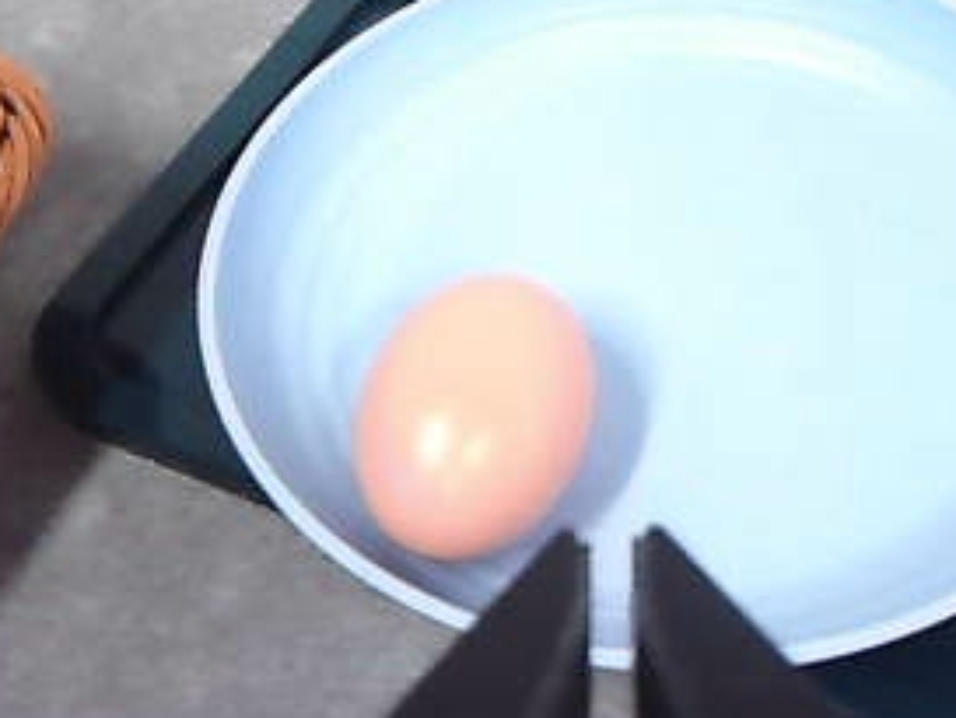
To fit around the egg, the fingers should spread 43 millimeters.
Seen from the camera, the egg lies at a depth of 288 millimeters.
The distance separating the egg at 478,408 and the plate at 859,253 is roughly 107 millimeters.
